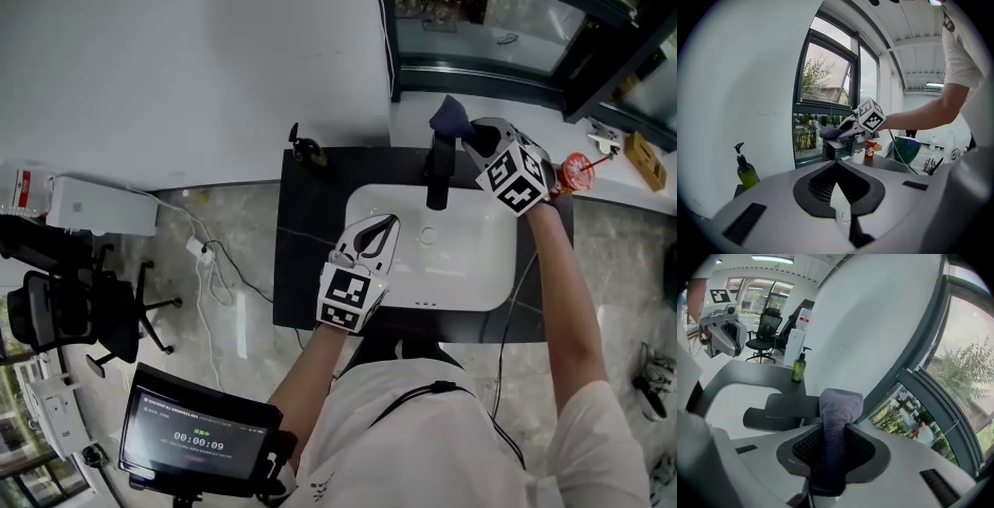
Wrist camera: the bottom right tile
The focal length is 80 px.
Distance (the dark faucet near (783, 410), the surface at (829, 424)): 6 centimeters
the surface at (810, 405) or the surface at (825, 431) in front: the surface at (825, 431)
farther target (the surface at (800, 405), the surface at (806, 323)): the surface at (806, 323)
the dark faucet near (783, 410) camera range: 9 centimeters
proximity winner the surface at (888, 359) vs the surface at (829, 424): the surface at (829, 424)
